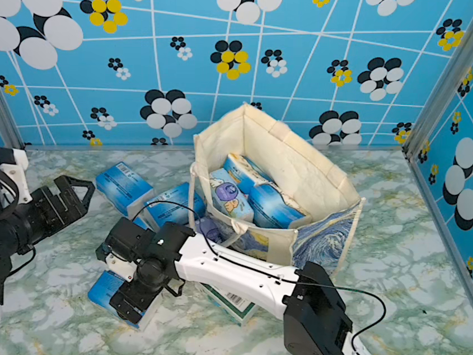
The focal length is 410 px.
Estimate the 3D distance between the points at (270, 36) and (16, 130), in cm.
76.4
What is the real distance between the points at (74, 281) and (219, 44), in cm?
66.9
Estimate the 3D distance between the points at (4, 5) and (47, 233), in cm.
62.4
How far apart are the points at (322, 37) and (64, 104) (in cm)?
70.1
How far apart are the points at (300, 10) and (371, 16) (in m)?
0.165
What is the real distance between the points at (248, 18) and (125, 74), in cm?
34.7
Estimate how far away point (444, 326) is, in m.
0.892
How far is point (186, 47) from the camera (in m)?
1.030
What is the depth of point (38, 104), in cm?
115.7
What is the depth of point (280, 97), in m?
1.136
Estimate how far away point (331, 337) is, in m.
0.583
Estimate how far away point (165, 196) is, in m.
1.031
